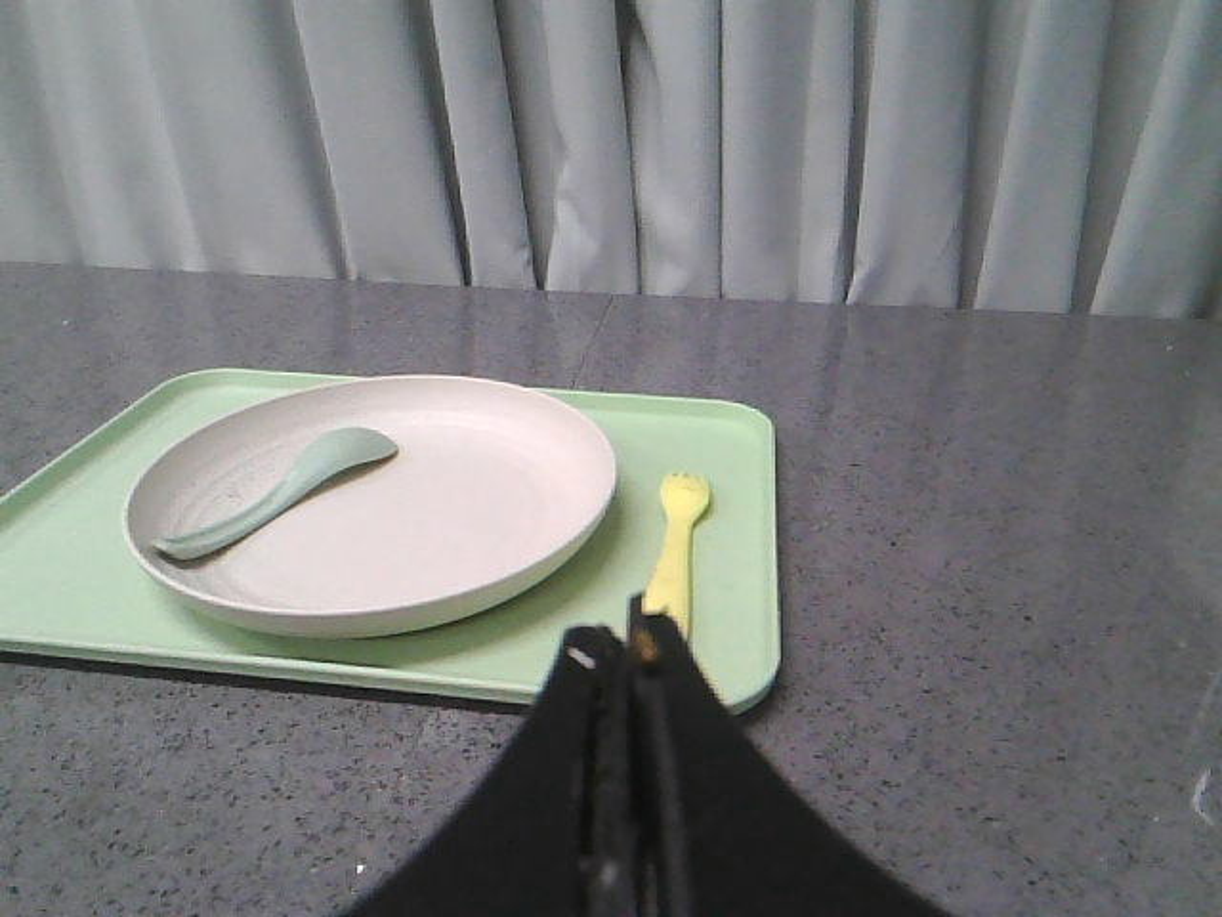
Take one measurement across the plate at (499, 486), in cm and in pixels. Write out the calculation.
Real size ≈ 21.3 cm
Edge pixels: (132, 551), (615, 463)
Apparent size = √((615 - 132)² + (551 - 463)²) = 491 px
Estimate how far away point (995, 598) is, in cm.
41.2
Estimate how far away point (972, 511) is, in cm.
47.8
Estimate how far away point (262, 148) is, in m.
0.783
